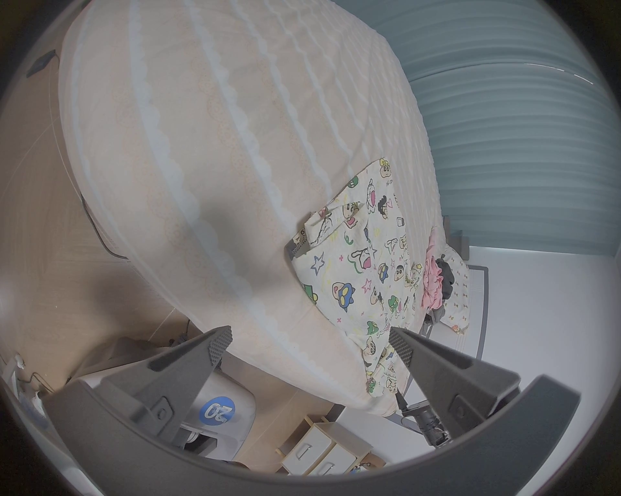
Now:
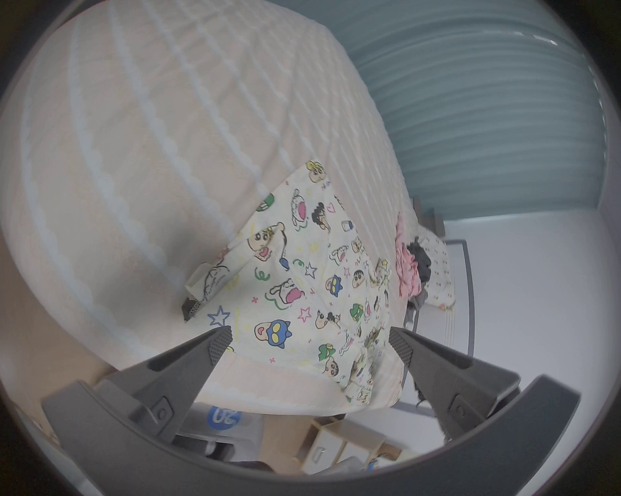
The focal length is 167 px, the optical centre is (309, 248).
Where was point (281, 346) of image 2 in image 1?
[345, 309]
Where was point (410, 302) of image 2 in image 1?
[428, 315]
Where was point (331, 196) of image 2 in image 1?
[391, 193]
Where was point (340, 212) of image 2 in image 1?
[395, 209]
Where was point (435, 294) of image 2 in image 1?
[451, 313]
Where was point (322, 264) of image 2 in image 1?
[381, 248]
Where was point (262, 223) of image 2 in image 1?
[350, 197]
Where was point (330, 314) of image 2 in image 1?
[380, 294]
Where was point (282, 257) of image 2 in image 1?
[365, 228]
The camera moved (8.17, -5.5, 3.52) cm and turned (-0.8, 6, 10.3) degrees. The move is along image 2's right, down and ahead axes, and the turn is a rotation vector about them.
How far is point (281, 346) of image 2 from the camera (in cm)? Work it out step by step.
In image 1: (345, 309)
Lens distortion: too large to triangulate
Depth: about 20.7 cm
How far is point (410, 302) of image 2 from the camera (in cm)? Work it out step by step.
In image 1: (428, 315)
Lens distortion: too large to triangulate
Depth: about 84.9 cm
